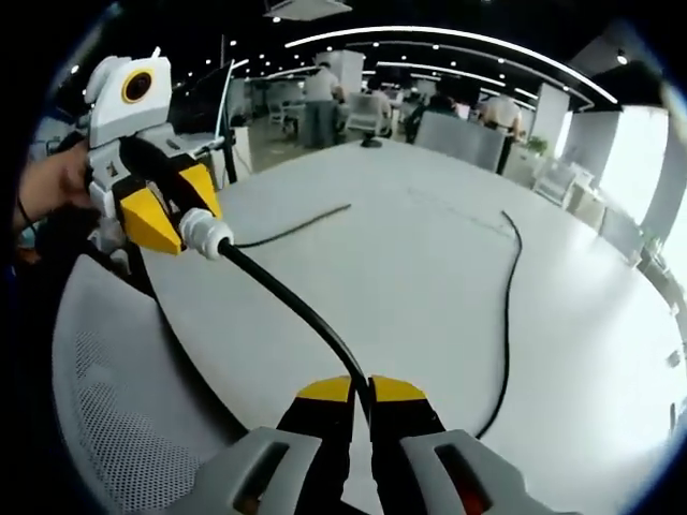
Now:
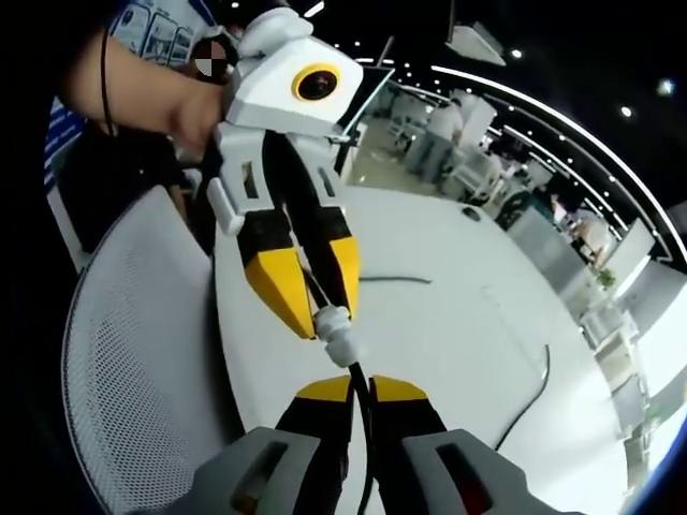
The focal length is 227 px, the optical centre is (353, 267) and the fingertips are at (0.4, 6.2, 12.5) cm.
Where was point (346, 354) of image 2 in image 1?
[206, 238]
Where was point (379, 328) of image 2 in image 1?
[316, 265]
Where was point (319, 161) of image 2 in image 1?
[165, 137]
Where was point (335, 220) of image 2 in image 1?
[182, 161]
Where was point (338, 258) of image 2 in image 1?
[188, 179]
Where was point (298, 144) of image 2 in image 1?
[146, 135]
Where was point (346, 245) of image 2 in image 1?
[194, 170]
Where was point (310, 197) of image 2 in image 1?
[160, 158]
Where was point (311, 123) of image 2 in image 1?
[148, 115]
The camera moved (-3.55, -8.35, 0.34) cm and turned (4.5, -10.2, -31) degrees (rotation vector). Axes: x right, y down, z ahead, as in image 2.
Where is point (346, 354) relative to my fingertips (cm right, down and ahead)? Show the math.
In image 1: (206, 238)
Lens distortion: too large to triangulate
Estimated depth: about 10.9 cm
Right of the camera: about -0.4 cm
Down from the camera: about 4.4 cm
From the fingertips = (right, down, depth) - fingertips = (-0.4, 4.4, 10.9) - (0.4, 6.2, 12.5) = (-0.8, -1.8, -1.6) cm
Is that point where the fingertips would close? maybe
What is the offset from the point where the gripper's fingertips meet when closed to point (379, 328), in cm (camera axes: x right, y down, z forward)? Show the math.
In image 1: (316, 265)
Lens distortion: small
Corrected for the turn = (316, 265) rotated by (-4.5, 10.2, 31) degrees = (356, 274)
Shift in y = 274 - 328 = -54 px
Pixels from centre = 274 - 267 = 7 px
Depth = (focal length * move down - pixels from centre * move ahead) / shift = (227 * (-8.35) - 7 * 0.34) / (-54) = (-1895.45 - 2.38) / (-54) = -1897.83 / (-54) = 35.1 cm
Right of the camera: about 4.1 cm
Down from the camera: about 9.8 cm
From the fingertips = (right, down, depth) - fingertips = (4.1, 9.8, 35.1) - (0.4, 6.2, 12.5) = (3.7, 3.6, 22.6) cm
Is that point where the fingertips would close? no
